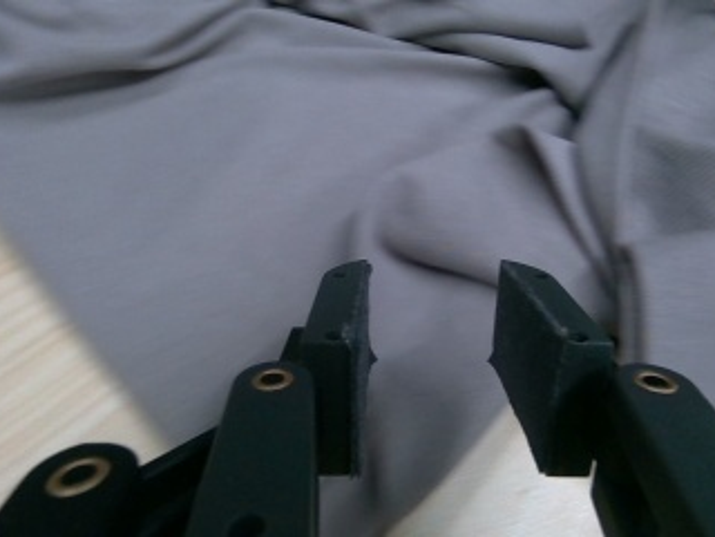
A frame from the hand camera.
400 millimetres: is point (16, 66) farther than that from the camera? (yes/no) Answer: No.
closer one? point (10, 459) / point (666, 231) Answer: Point (10, 459) is closest.
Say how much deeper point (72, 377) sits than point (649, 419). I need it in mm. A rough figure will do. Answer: It's 75 millimetres deeper.
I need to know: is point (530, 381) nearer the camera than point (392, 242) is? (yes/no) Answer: Yes.
